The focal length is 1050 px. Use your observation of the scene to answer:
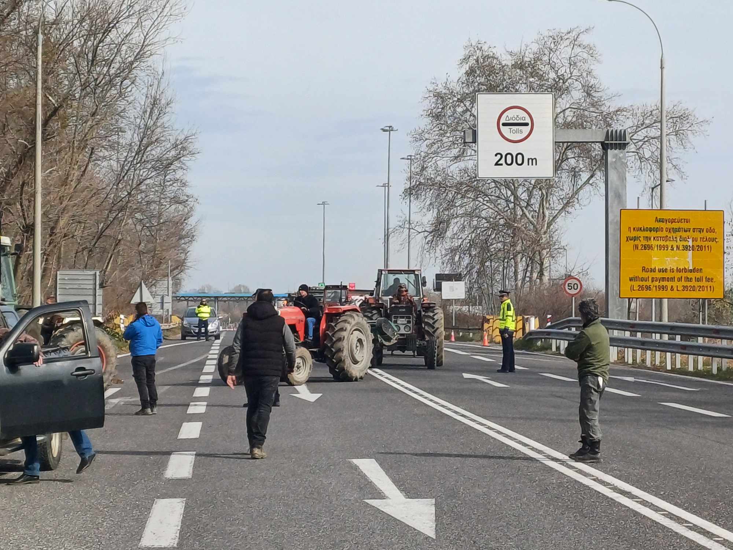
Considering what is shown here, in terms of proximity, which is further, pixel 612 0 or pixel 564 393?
pixel 612 0

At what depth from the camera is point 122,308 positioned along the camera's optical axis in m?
65.4

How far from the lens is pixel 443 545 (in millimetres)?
6500

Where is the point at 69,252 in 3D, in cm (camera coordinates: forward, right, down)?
(4816, -1361, -103)

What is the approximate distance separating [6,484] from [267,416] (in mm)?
2528

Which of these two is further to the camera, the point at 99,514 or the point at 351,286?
the point at 351,286

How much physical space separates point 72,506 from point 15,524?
70cm

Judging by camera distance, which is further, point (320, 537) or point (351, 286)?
point (351, 286)

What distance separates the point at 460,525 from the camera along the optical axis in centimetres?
707

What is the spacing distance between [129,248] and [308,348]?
34742 mm

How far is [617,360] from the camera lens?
1142 inches

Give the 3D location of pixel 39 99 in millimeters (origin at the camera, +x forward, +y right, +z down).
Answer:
(29656, -9218, -4947)

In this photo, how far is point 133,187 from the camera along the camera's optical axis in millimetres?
42719

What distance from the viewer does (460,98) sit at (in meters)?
50.4

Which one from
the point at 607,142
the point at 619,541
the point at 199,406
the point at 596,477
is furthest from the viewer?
the point at 607,142

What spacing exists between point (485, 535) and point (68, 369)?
3.92m

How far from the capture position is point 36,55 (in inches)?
1237

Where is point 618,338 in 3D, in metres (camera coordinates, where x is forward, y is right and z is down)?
(27.22, 6.51, 1.65)

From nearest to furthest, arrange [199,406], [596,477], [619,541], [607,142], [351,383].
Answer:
[619,541]
[596,477]
[199,406]
[351,383]
[607,142]

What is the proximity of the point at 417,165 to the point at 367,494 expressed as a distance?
43.0m

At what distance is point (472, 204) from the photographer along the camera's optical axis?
165 feet

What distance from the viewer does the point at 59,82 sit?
116ft

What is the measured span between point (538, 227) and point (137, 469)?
4346 cm
